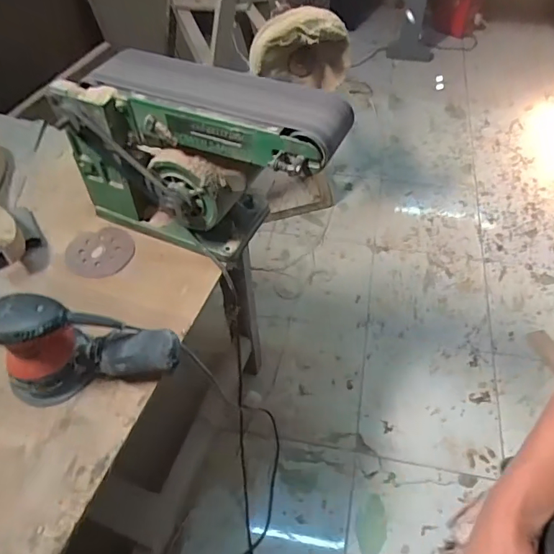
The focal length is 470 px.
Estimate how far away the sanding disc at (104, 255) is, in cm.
83.0
